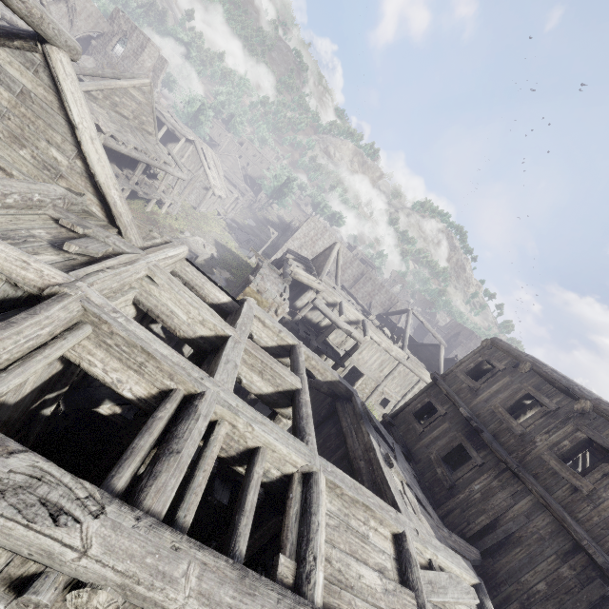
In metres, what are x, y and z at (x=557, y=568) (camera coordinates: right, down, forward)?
(5.60, 5.86, 6.75)

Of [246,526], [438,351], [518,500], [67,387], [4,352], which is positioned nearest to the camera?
[4,352]

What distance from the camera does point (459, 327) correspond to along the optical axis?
57219 millimetres

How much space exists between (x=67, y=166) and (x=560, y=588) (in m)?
14.0

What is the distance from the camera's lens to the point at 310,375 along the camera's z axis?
38.6 ft

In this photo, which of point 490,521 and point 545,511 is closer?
point 545,511

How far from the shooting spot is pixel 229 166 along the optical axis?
60875 millimetres

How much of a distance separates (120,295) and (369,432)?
671cm

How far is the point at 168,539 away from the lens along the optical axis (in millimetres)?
2672

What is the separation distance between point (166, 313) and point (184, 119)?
7066 centimetres

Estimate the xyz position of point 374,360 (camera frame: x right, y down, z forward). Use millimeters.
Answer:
(5520, 4393, 24031)

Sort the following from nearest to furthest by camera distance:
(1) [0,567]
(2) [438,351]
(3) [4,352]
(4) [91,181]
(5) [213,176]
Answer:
(1) [0,567], (3) [4,352], (4) [91,181], (2) [438,351], (5) [213,176]

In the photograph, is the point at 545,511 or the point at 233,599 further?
the point at 545,511

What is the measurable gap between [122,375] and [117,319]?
2.54 feet

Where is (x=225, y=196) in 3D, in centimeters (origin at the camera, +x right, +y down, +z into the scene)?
(-1063, -1462, 4122)

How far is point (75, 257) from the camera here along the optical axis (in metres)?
4.95

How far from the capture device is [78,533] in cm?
231

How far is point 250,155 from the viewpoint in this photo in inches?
2899

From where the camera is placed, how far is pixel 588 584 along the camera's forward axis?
6273 millimetres

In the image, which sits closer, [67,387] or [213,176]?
[67,387]

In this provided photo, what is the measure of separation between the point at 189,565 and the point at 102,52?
5206 centimetres

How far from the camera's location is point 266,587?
301 cm

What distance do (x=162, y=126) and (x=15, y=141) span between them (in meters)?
35.7
